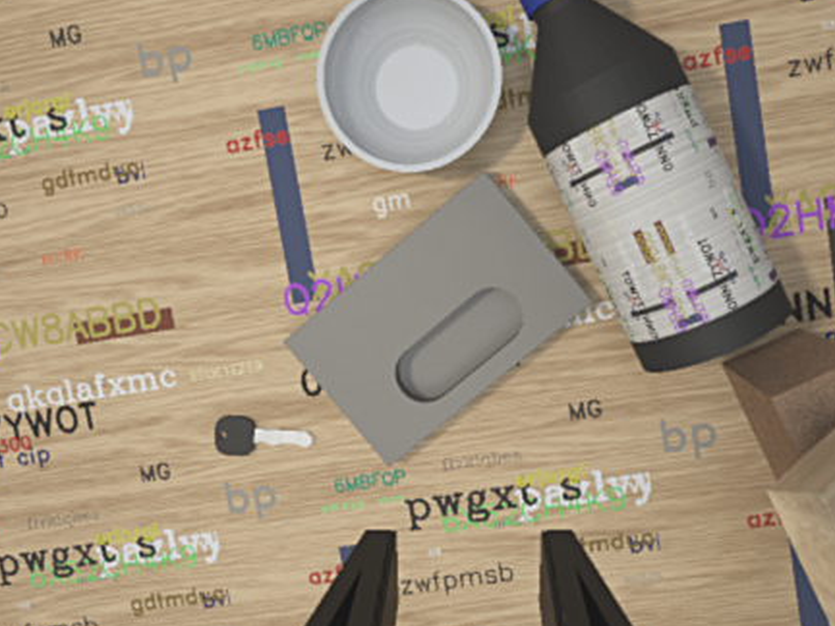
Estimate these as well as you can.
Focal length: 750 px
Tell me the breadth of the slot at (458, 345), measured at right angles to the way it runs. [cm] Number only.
2.9
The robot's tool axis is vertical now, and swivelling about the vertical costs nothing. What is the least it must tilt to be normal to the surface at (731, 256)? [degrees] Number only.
25
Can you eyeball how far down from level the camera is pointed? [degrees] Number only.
79
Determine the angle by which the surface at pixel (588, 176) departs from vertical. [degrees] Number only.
48
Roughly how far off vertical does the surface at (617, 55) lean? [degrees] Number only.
57
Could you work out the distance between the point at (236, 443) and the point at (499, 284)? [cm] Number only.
15.9
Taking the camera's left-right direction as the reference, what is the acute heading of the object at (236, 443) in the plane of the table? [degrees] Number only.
2
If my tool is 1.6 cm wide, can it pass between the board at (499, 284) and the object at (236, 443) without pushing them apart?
yes
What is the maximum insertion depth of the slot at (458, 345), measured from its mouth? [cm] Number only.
1.1
